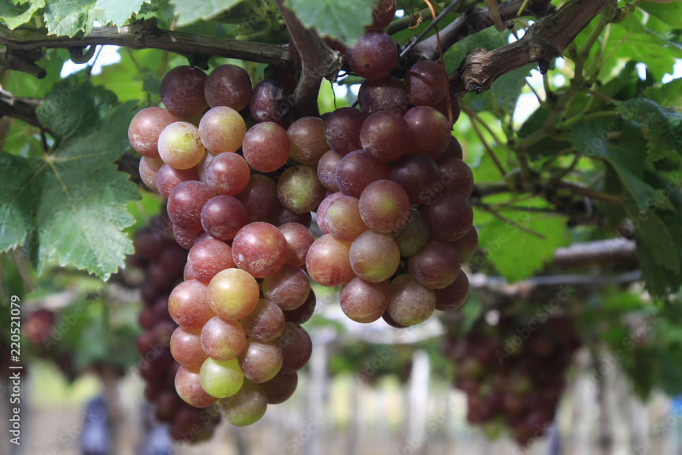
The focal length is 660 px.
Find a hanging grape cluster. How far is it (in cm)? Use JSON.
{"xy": [163, 333], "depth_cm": 52.9}
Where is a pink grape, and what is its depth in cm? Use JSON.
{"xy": [259, 249], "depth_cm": 28.6}
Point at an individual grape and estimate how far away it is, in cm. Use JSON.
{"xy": [359, 172], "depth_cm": 28.1}
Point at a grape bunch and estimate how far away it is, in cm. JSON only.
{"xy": [234, 234], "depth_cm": 30.0}
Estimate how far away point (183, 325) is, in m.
0.302
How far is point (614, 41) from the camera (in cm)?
41.4
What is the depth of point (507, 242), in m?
0.613
